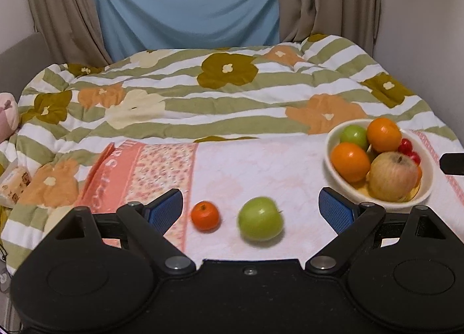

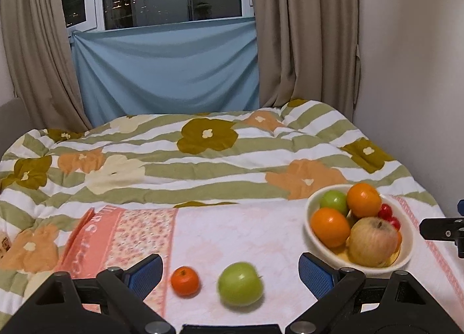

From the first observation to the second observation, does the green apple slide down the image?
Yes
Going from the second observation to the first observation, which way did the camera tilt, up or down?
Down
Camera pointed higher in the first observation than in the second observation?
No
